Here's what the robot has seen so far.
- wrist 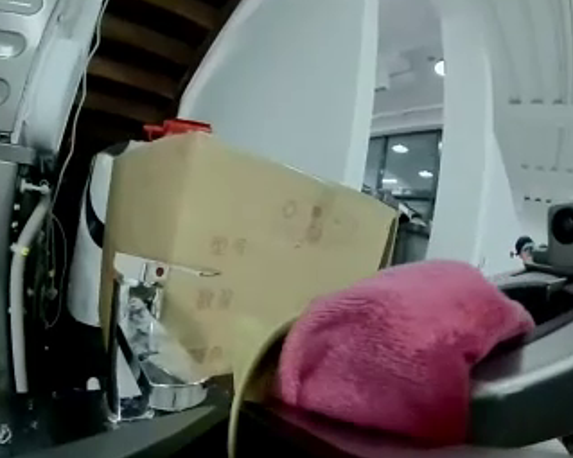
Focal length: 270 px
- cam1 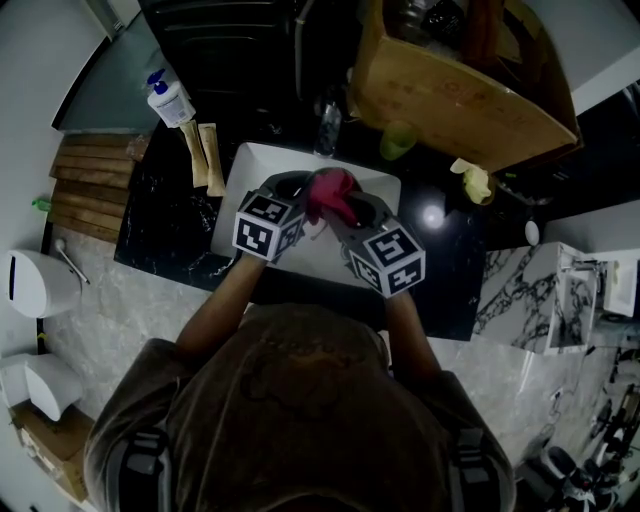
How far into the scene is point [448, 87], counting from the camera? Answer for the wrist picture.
That's 145.3 cm.
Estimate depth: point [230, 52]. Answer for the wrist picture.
153.5 cm.
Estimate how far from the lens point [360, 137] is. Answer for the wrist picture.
Depth: 87.1 cm.
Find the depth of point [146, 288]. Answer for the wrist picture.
Somewhere near 21.9 cm.
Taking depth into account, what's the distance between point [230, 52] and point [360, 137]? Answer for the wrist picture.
Close to 118.0 cm.
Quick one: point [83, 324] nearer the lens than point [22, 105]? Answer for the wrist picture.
No
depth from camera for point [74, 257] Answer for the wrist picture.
Estimated at 100.8 cm.
